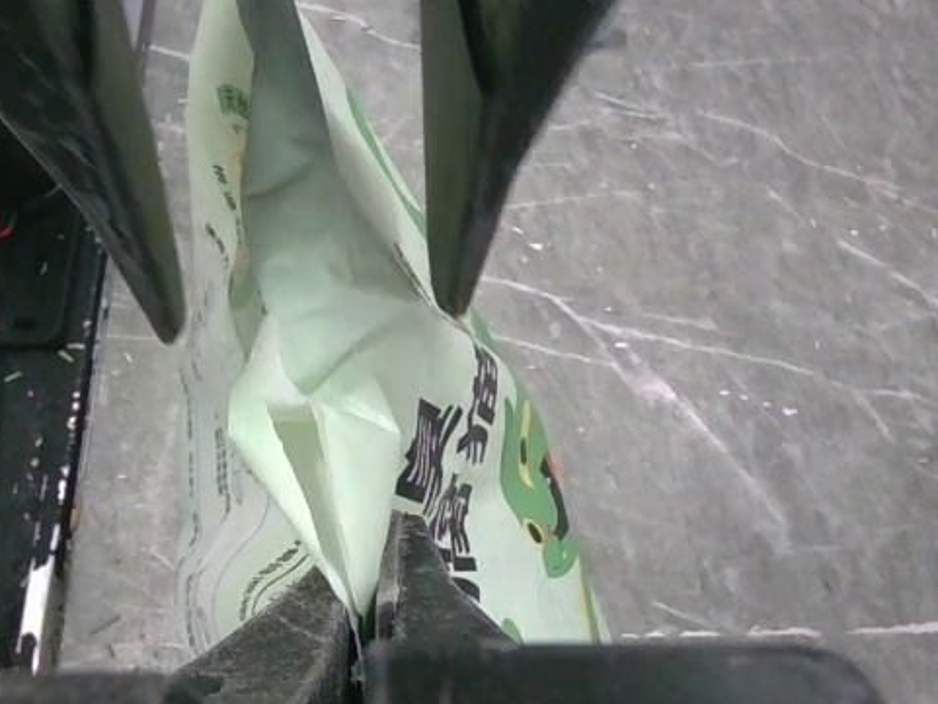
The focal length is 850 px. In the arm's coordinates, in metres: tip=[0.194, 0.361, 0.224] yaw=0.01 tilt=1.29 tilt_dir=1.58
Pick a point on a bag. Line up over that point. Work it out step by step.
Bag: pixel (363, 420)
Spot straight below the gripper: (390, 533)
Offset right in the image: about -0.003 m
Offset up in the image: about 0.006 m
Image right, in the arm's axes = (cos(yaw), sin(yaw)) = (cos(0.01), sin(0.01)) = (1.000, 0.010)
Image up, in the arm's axes = (-sin(yaw), cos(yaw)) = (-0.010, 1.000)
Move = offset right * image right + offset up * image up = -0.003 * (1.000, 0.010) + 0.006 * (-0.010, 1.000) = (-0.003, 0.006) m
Target = tip + move = (0.194, 0.361) + (-0.003, 0.006) = (0.191, 0.367) m
Distance to move = sqrt((-0.003)^2 + 0.006^2) = 0.007 m
Lined up to begin with (within 0.02 m)? 0.007 < 0.02, so yes
